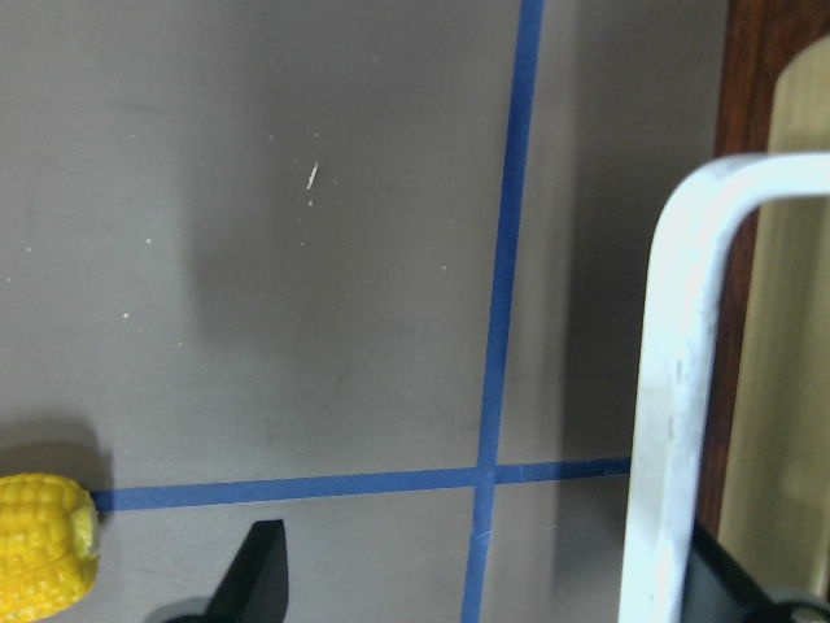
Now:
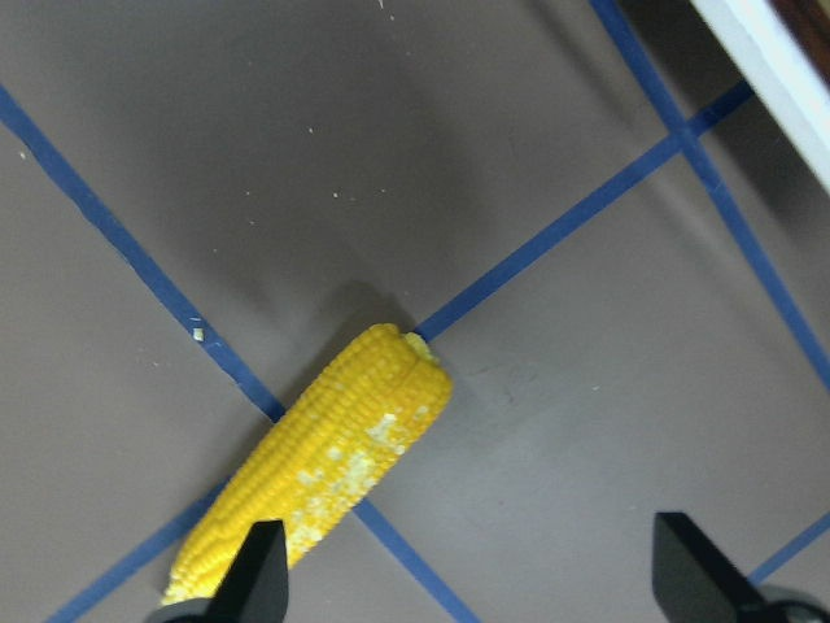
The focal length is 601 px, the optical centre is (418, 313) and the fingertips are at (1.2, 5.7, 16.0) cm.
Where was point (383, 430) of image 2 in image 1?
out of view
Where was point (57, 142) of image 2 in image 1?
out of view
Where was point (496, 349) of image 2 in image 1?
[176, 559]
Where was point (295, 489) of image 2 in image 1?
out of view
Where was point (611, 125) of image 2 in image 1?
[434, 427]
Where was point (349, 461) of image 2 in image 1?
out of view
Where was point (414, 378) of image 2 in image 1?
[41, 576]
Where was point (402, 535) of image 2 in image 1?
out of view
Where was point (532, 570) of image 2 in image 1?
out of view
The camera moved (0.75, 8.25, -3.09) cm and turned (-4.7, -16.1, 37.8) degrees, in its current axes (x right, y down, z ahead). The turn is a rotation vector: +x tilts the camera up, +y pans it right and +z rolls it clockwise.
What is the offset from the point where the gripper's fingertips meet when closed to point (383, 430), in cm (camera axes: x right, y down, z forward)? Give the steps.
Match in image 1: out of view, so can't triangulate
Estimated depth ≈ 25.5 cm
Right of the camera = (x − centre x) × depth / focal length = (383 − 418) × 25.5 / 601 = -1.5 cm
Down from the camera = (y − centre y) × depth / focal length = (430 − 313) × 25.5 / 601 = 5.0 cm
Offset = (right, down, depth) − fingertips = (-1.5, 5.0, 25.5) − (1.2, 5.7, 16.0) = (-2.7, -0.7, 9.5) cm
Between the fingers? no
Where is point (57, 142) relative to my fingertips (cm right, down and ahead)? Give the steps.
Match in image 1: out of view, so can't triangulate
Estimated depth ≈ 25.9 cm
Right of the camera = (x − centre x) × depth / focal length = (57 − 418) × 25.9 / 601 = -15.6 cm
Down from the camera = (y − centre y) × depth / focal length = (142 − 313) × 25.9 / 601 = -7.4 cm
Offset = (right, down, depth) − fingertips = (-15.6, -7.4, 25.9) − (1.2, 5.7, 16.0) = (-16.8, -13.1, 9.9) cm
Between the fingers? no
